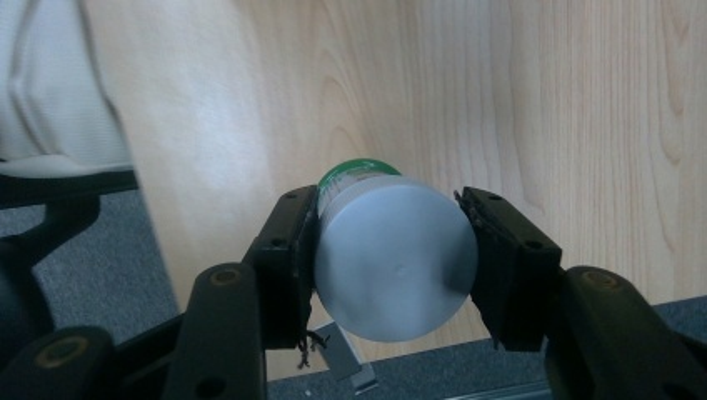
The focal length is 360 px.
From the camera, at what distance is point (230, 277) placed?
70 millimetres

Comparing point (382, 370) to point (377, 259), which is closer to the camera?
point (377, 259)

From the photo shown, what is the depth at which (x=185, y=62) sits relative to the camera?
0.683 feet

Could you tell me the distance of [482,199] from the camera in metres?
0.10

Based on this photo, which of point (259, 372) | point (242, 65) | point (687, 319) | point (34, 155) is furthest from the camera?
point (687, 319)

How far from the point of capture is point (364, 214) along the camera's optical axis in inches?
3.18

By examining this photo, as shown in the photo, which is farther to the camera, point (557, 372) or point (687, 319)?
point (687, 319)

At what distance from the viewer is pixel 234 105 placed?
21.6cm

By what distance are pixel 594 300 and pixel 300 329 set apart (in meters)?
0.06

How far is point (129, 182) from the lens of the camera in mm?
362

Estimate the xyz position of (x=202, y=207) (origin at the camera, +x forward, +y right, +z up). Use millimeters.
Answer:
(228, -95, -5)

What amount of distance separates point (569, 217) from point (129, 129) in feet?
0.95

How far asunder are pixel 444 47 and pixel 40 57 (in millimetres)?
264

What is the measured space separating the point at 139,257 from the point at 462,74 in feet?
2.87

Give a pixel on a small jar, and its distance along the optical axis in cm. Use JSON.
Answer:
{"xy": [392, 264], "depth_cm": 8.2}

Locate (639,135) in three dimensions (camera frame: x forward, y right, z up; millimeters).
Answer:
(240, 191, 43)

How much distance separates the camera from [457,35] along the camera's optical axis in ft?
0.71

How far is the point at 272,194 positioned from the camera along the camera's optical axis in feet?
0.75
